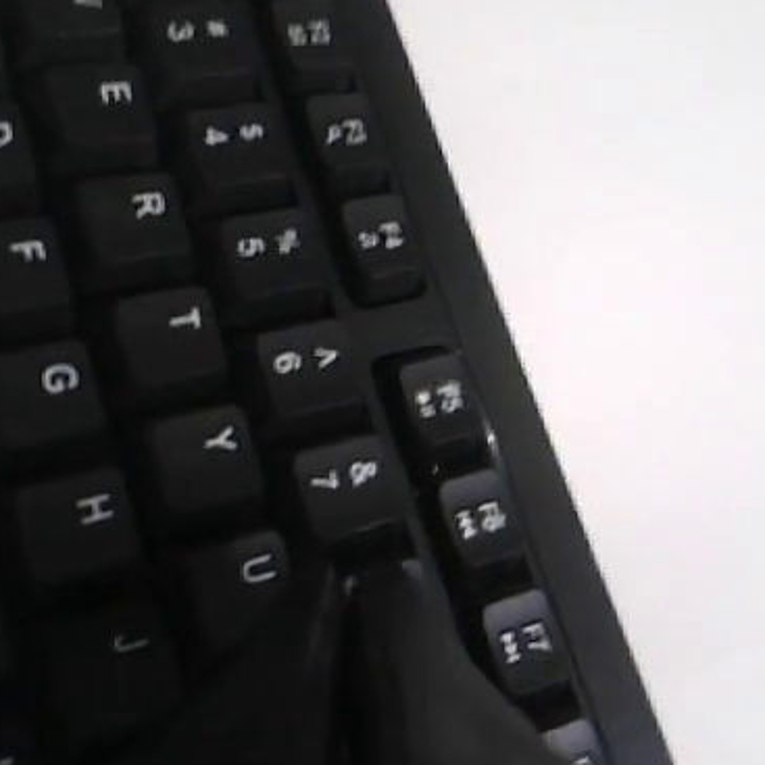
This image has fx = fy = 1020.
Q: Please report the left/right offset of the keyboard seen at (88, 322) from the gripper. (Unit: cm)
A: Left: 3.6 centimetres
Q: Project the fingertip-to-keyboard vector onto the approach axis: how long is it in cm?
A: 4.3 centimetres
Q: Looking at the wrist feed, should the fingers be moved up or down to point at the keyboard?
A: Up
